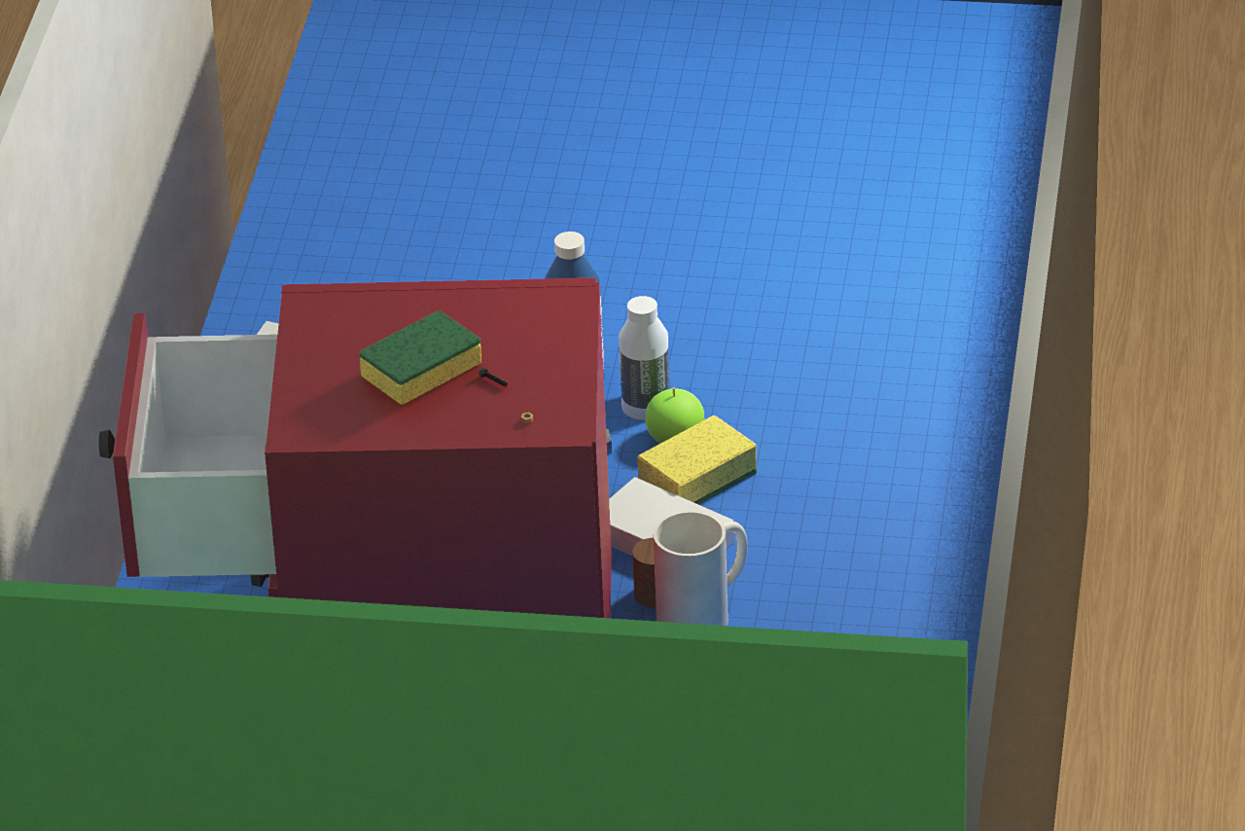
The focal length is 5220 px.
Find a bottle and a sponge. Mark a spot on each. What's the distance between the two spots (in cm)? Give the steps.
Bottle: pixel (642, 357), depth ≈ 528.8 cm
Sponge: pixel (420, 357), depth ≈ 482.8 cm
Difference in the image plane ≈ 20.7 cm
Depth difference = 528.8 − 482.8 = 46.0 cm
Straight-line distance = √(difference in the image plane² + depth difference²) = √(20.7² + 46.0²) = 50.4 cm
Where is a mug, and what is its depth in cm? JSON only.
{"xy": [694, 567], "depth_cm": 499.5}
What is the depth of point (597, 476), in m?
4.796
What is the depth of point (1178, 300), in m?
6.723
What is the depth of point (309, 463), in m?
4.777
